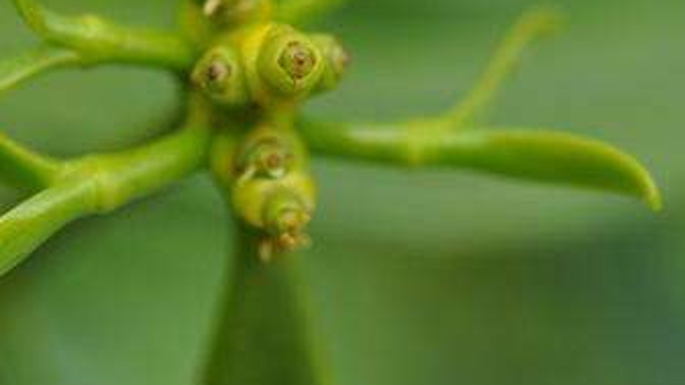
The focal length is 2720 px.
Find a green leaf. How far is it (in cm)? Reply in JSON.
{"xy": [488, 151], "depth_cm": 13.6}
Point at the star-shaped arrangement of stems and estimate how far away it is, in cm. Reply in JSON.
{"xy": [245, 80], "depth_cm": 13.2}
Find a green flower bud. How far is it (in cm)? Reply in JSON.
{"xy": [276, 208], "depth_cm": 13.0}
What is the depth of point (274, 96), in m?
0.132
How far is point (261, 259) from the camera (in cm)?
13.3
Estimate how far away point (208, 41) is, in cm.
13.6
